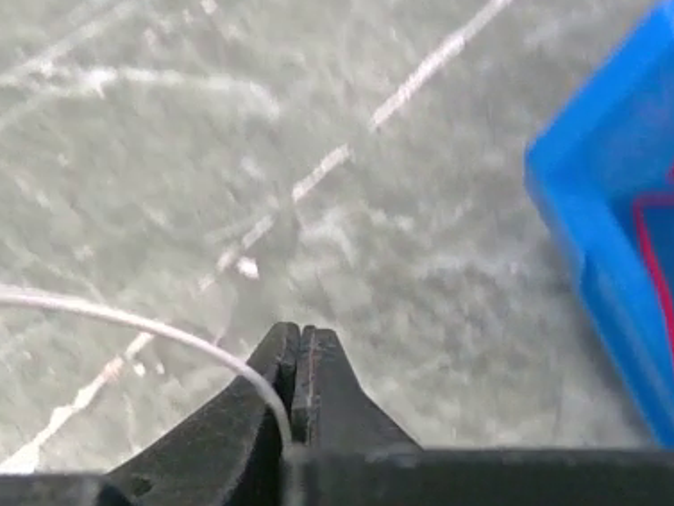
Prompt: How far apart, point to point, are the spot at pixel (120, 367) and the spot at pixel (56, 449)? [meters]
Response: 0.041 m.

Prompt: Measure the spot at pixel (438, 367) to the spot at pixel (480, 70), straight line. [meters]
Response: 0.124 m.

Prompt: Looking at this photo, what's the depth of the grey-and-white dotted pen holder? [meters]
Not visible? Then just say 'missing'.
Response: missing

